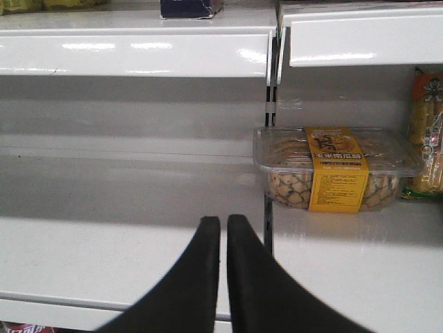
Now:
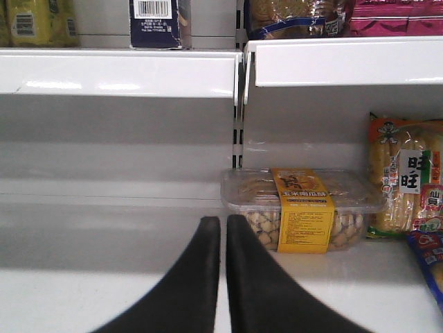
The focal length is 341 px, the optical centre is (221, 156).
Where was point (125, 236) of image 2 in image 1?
[162, 191]
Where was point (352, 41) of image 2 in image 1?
[398, 13]
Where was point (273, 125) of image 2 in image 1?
[309, 82]
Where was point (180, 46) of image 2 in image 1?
[211, 15]
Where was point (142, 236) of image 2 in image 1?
[178, 192]
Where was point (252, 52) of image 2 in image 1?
[287, 27]
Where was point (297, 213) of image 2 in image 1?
[329, 175]
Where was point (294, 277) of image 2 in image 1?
[324, 236]
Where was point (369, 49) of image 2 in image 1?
[417, 23]
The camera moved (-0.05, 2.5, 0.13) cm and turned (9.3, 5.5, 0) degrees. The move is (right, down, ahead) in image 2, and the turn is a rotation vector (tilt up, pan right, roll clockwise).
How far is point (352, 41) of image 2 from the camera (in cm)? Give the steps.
Same point in image 1: (398, 13)
Lens distortion: small
With the camera's turn undone = (398, 13) rotated by (-9.3, -5.5, 0) degrees = (351, 79)
Disparity in y = 79 - 41 = 38 px
Pixels from centre = 79 - 156 = -77 px
Depth = (focal length * move down - pixels from centre * move ahead) / disparity = (341 * 2.5 - (-77) * 0.13) / 38 = (852.5 - (-10.01)) / 38 = 862.51 / 38 = 22.7 cm
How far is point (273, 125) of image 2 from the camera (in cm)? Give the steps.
Same point in image 1: (309, 82)
Lens distortion: small
With the camera's turn undone = (309, 82) rotated by (-9.3, -5.5, 0) degrees = (273, 139)
Disparity in y = 139 - 125 = 14 px
Pixels from centre = 139 - 156 = -17 px
Depth = (focal length * move down - pixels from centre * move ahead) / disparity = (341 * 2.5 - (-17) * 0.13) / 14 = (852.5 - (-2.21)) / 14 = 854.71 / 14 = 61.1 cm
